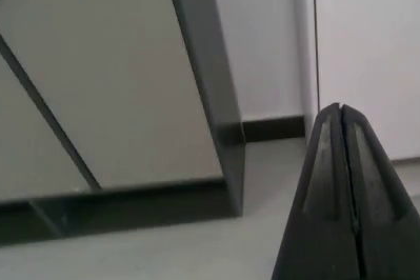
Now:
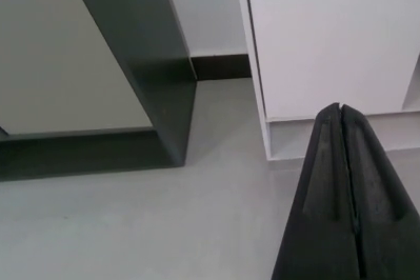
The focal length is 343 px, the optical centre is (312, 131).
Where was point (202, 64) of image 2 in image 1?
[252, 128]
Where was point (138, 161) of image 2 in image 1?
[202, 213]
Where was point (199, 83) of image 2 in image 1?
[248, 145]
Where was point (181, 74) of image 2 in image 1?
[234, 136]
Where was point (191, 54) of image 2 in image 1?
[242, 118]
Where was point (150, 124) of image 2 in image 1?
[220, 173]
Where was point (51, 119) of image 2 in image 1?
[139, 172]
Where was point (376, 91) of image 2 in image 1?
[417, 135]
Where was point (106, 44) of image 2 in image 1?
[201, 103]
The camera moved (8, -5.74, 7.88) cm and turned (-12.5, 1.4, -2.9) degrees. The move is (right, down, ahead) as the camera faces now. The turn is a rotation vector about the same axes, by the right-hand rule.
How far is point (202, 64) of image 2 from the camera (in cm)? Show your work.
Same point in image 1: (252, 128)
Lens distortion: small
Corrected for the turn = (252, 128) rotated by (12.5, -1.4, 2.9) degrees = (244, 48)
Disparity in x = 244 − 202 = 42 px
Pixels from centre = 244 − 312 = -68 px
Depth = (focal length × move right − pixels from centre × move ahead) ÷ disparity = (343 × 8 − (-68) × 7.88) ÷ 42 = (2744 − (-535.84)) ÷ 42 = 3279.84 ÷ 42 = 78.1 cm
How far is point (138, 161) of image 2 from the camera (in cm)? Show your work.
Same point in image 1: (202, 213)
Lens distortion: small
Corrected for the turn = (202, 213) rotated by (12.5, -1.4, 2.9) degrees = (194, 131)
Disparity in x = 194 − 138 = 56 px
Pixels from centre = 194 − 312 = -118 px
Depth = (focal length × move right − pixels from centre × move ahead) ÷ disparity = (343 × 8 − (-118) × 7.88) ÷ 56 = (2744 − (-929.84)) ÷ 56 = 3673.84 ÷ 56 = 65.6 cm
